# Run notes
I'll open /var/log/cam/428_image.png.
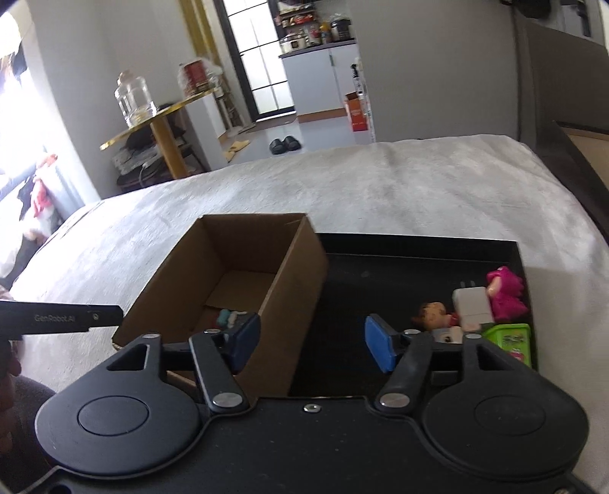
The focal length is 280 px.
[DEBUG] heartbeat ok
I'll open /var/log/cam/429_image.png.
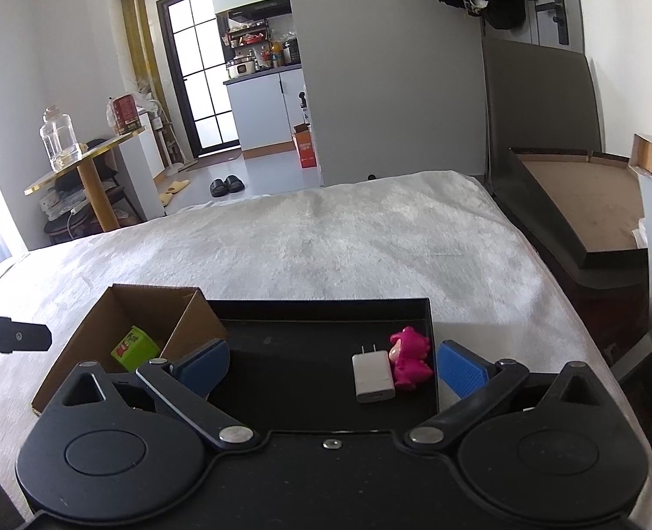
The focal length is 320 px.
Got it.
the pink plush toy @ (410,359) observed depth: 0.292 m.
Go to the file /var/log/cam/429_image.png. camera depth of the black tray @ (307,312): 0.383 m.
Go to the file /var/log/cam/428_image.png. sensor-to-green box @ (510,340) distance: 0.185 m.
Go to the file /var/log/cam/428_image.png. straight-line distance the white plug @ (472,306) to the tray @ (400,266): 0.108 m.
